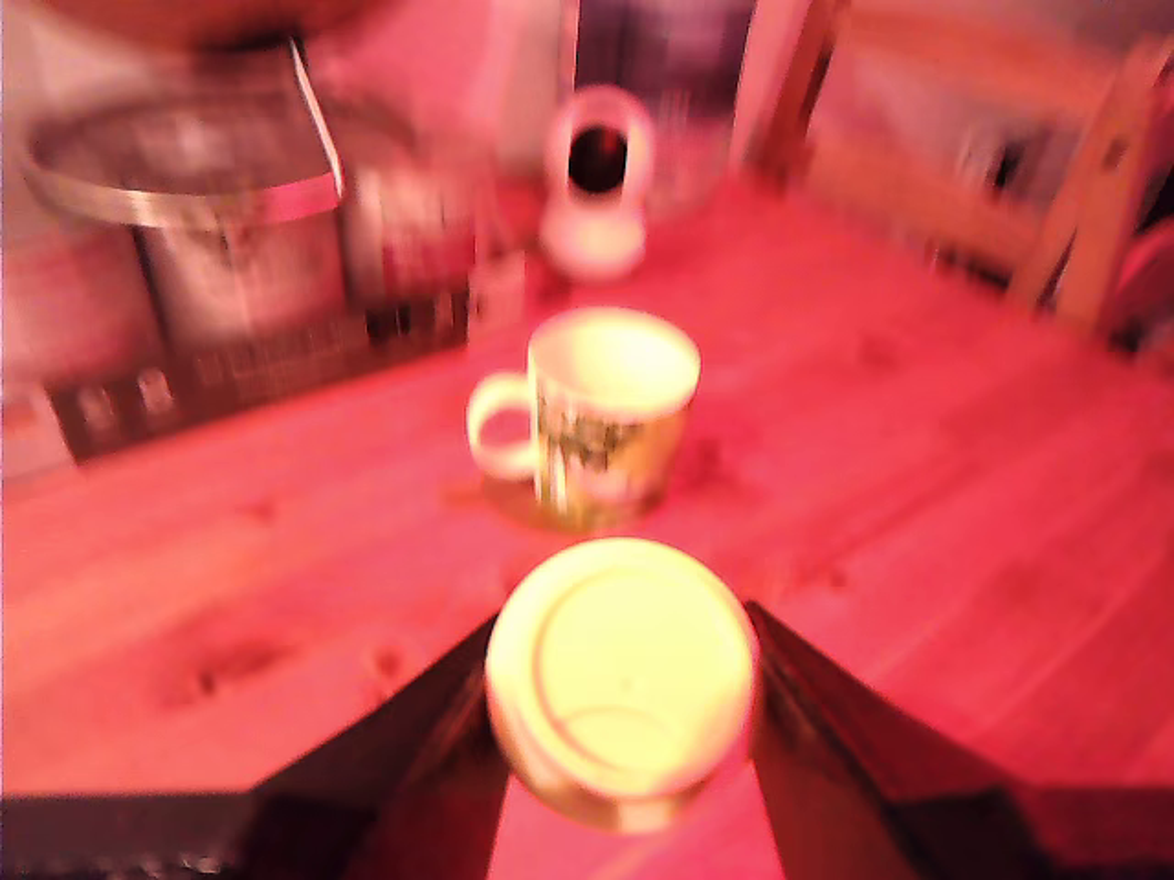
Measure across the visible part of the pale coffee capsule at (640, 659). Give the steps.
Physical span ~ 3.6 cm
Edges: (518, 776), (722, 582)
Apparent span = sqrt((722 - 518)**2 + (776 - 582)**2) = 282 px
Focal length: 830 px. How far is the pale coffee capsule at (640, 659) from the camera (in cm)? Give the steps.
Distance from the camera = focal length * physical span / apparent span = 830 * 3.6 / 282 = 10.6 cm
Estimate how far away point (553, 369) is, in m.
0.358
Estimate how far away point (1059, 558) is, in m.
0.408
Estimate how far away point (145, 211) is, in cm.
34.8
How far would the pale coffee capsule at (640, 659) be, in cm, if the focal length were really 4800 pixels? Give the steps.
Distance from the camera = focal length * physical span / apparent span = 4800 * 3.6 / 282 = 61.3 cm
